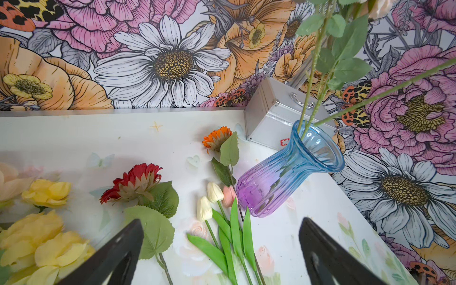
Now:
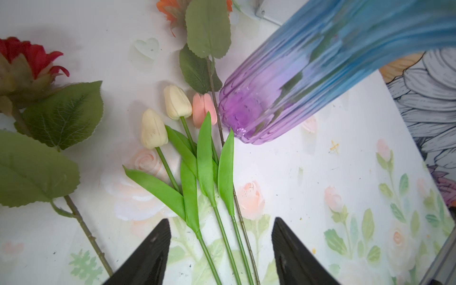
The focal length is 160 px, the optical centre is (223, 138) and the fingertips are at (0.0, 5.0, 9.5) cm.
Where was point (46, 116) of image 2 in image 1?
[150, 202]
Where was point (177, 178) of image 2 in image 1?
[218, 242]
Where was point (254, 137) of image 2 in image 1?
[259, 213]
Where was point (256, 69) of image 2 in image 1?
[258, 176]
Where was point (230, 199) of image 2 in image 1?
[253, 258]
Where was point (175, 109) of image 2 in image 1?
[216, 196]
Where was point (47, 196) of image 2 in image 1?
[153, 253]
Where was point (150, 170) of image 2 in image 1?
[201, 237]
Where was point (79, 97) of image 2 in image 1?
[164, 191]
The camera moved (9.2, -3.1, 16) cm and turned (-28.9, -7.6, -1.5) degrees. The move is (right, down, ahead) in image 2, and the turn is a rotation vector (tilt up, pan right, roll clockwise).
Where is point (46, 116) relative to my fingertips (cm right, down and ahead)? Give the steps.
Match in image 1: (150, 202)
Lens distortion: small
Without the rotation = (150, 202) rotated by (28.9, 7.6, 1.5) degrees = (178, 116)
Parallax in x = 178 - 46 = 132 px
Pixels from centre = 178 - 223 = -45 px
Depth = (focal length * move right - pixels from centre * move ahead) / parallax = (160 * 9.2 - (-45) * 16) / 132 = (1472 - (-720)) / 132 = 2192 / 132 = 16.6 cm
Right of the camera: about -18.4 cm
Down from the camera: about -2.1 cm
Offset = (right, down, depth) - fingertips = (-18.4, -2.1, 16.6) - (0.0, 5.0, 9.5) = (-18.4, -7.1, 7.1) cm
Between the fingers? no
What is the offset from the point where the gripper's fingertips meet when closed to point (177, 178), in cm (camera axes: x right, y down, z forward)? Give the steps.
Match in image 1: (218, 242)
Lens distortion: small
Without the rotation = (218, 242) rotated by (28.9, 7.6, 1.5) degrees = (237, 150)
Parallax in x = 237 - 177 = 60 px
Pixels from centre = 237 - 223 = 14 px
Depth = (focal length * move right - pixels from centre * move ahead) / parallax = (160 * 9.2 - 14 * 16) / 60 = (1472 - 224) / 60 = 1248 / 60 = 20.8 cm
Right of the camera: about -5.9 cm
Down from the camera: about 4.9 cm
Offset = (right, down, depth) - fingertips = (-5.9, 4.9, 20.8) - (0.0, 5.0, 9.5) = (-5.9, -0.1, 11.3) cm
Between the fingers? no
